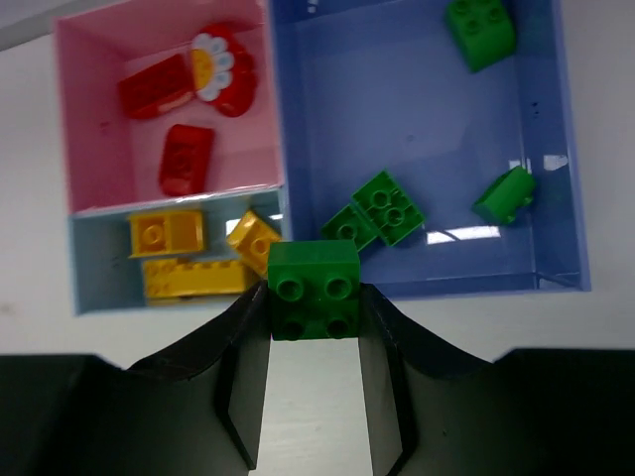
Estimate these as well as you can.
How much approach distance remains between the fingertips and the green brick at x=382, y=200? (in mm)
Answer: Looks like 120 mm.
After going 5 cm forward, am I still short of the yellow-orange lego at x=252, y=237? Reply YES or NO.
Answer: YES
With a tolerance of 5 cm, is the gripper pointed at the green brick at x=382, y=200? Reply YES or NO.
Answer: NO
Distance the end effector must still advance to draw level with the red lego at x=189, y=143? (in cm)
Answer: About 18 cm along the axis.
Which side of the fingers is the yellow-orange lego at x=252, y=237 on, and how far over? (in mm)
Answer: Roughly 48 mm to the left for the yellow-orange lego at x=252, y=237.
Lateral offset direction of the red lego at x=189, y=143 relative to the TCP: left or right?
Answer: I'd say left.
